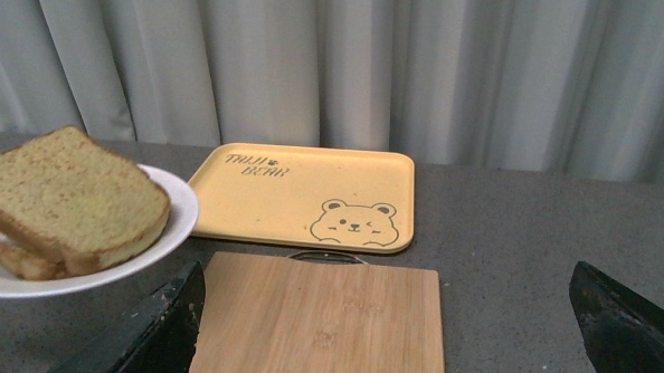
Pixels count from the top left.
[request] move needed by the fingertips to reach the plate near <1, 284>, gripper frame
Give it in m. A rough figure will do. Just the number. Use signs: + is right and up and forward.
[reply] -0.25, -0.16, 0.16
